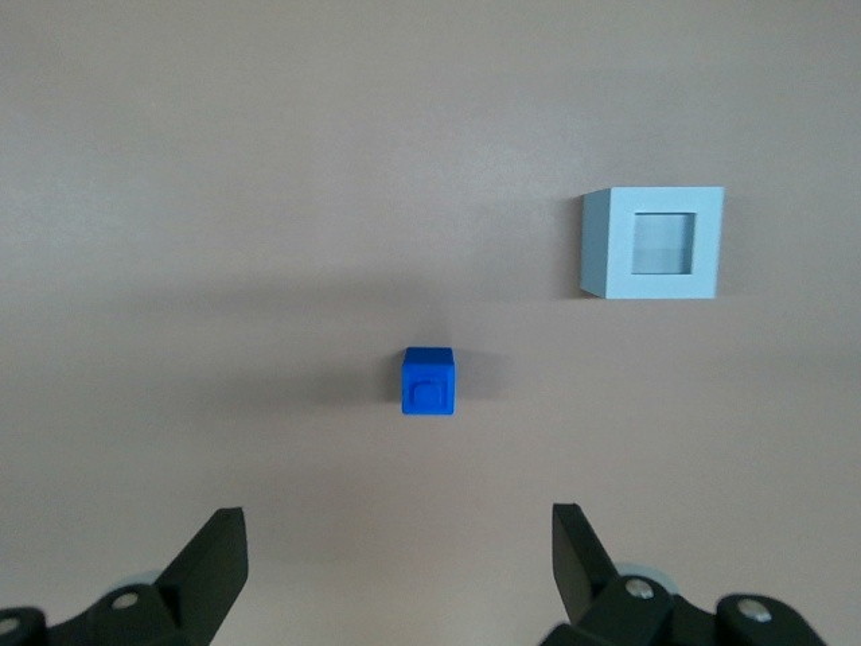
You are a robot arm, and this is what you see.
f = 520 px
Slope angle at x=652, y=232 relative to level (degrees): 3 deg
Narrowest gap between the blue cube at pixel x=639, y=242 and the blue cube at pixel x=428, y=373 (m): 0.13 meters
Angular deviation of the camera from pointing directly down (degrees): 10 deg
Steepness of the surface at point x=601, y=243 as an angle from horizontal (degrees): 87 deg
